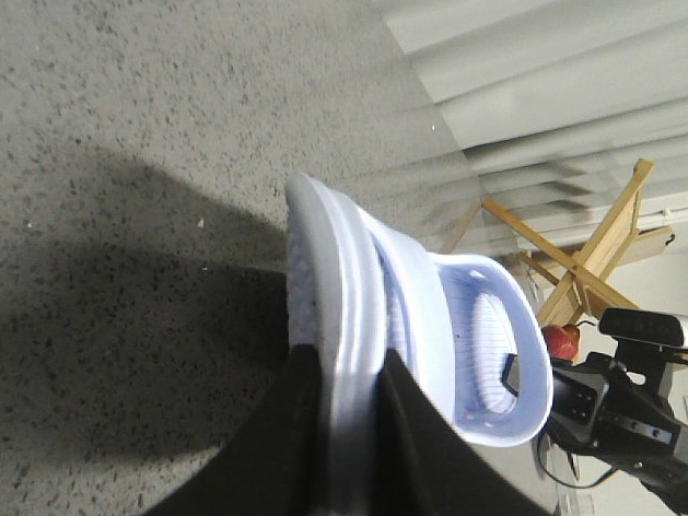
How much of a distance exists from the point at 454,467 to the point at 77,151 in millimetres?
159

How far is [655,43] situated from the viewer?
0.645 metres

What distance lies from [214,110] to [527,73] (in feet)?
1.842

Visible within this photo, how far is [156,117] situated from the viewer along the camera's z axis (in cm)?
21.4

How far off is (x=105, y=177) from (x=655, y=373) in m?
0.392

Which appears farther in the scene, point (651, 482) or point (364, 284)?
point (651, 482)

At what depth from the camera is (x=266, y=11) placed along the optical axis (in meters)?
0.314

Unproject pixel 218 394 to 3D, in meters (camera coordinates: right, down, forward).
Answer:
(-0.052, 0.056, 0.225)

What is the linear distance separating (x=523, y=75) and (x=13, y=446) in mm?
703

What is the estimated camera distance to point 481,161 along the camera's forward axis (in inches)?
37.10

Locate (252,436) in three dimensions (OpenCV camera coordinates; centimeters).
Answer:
(-1.3, 2.6, 8.0)

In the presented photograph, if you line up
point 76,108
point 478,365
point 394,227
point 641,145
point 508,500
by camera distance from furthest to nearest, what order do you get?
point 641,145, point 394,227, point 478,365, point 76,108, point 508,500

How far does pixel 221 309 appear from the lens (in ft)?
0.772

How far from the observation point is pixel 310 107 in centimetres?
35.2

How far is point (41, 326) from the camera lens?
0.517 feet

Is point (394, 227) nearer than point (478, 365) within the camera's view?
No

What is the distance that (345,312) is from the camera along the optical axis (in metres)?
0.099

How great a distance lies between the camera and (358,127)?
1.422 feet

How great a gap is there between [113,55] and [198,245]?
7.9 centimetres

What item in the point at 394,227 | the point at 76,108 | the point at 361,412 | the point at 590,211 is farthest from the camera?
the point at 590,211

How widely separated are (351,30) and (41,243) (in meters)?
0.363

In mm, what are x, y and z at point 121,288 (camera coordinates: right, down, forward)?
(-76, 10, 186)

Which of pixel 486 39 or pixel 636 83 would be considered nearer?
pixel 486 39
